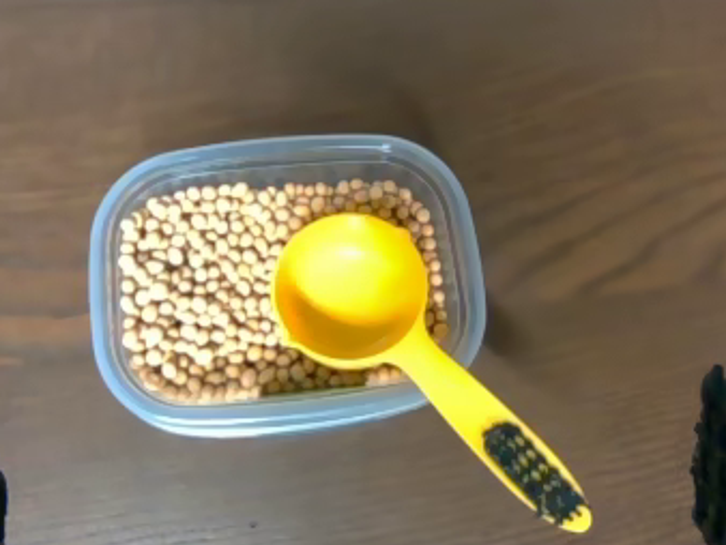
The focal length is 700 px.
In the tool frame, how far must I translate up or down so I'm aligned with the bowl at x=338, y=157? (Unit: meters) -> It's 0.031 meters down in the gripper's frame.
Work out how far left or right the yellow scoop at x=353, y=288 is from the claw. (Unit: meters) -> 0.011 meters to the right, approximately.
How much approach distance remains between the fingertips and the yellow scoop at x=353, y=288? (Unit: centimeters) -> I'd say 18.5 centimeters.
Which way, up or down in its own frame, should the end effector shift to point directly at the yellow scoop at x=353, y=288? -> You'd move down.
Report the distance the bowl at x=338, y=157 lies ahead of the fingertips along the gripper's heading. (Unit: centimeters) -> 21.9 centimeters from the fingertips.
